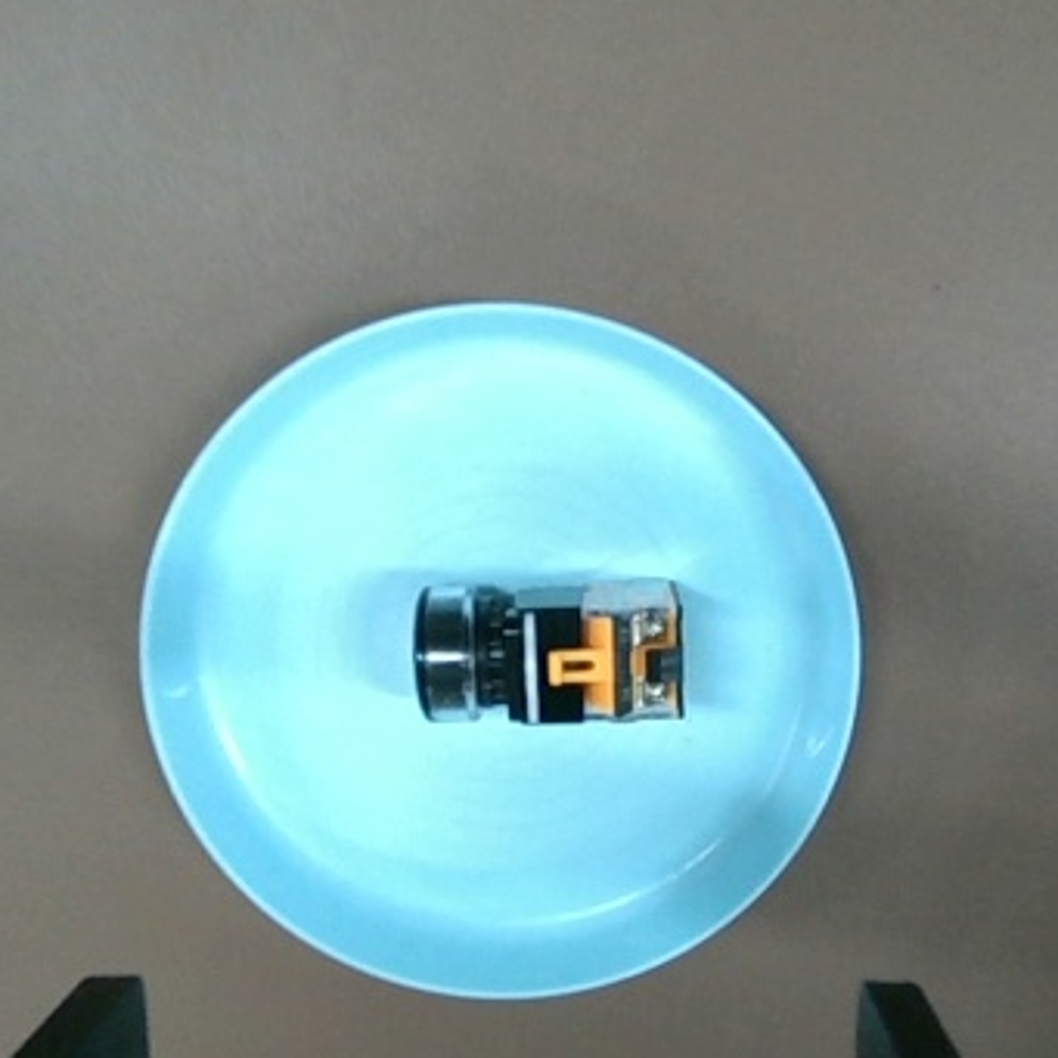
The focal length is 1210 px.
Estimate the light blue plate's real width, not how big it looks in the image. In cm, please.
18.5
